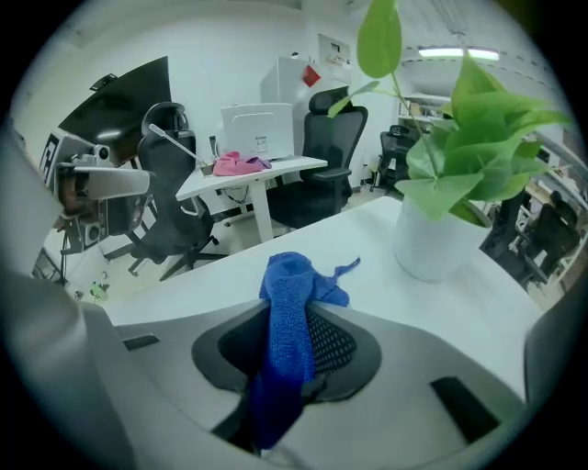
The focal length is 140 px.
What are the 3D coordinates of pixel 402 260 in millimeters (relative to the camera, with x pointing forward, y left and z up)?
(130, -125, -32)

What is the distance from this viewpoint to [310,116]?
0.887m

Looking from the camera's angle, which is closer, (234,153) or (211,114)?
(234,153)

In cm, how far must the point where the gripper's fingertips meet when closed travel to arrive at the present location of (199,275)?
11.5

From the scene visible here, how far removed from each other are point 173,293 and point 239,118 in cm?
61.6

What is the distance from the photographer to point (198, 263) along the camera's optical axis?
1096mm

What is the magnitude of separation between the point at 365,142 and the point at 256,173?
2357mm

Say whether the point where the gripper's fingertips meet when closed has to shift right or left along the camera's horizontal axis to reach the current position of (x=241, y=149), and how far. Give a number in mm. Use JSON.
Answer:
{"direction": "left", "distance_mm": 209}

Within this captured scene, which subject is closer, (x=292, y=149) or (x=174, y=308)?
(x=174, y=308)

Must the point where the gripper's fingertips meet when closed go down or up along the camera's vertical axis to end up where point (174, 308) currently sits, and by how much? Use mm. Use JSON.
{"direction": "down", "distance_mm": 31}

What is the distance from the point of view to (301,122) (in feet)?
3.134

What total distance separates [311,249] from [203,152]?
1.624 metres

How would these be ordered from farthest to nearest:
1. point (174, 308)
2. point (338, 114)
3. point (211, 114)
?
point (211, 114)
point (338, 114)
point (174, 308)

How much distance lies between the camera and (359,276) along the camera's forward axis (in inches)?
5.28

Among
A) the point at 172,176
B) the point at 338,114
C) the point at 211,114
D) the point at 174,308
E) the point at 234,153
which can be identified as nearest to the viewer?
the point at 174,308

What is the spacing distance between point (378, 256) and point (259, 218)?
60.6 centimetres

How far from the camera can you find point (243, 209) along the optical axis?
5.647 feet

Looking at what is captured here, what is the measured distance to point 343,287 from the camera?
12.6 cm

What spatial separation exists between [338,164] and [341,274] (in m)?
0.890

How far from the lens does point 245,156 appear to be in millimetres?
539

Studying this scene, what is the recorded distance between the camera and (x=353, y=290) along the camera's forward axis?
0.402 feet

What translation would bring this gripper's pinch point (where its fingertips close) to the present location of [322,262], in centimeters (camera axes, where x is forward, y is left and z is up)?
(4.8, -4.2, 1.8)

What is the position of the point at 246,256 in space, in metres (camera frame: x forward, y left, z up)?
(0.169, 0.058, -0.032)

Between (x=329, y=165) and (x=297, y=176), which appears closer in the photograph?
(x=329, y=165)

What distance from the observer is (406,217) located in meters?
0.116

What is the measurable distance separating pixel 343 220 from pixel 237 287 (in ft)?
0.590

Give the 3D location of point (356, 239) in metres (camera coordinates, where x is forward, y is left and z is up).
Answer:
(0.180, -0.089, -0.011)
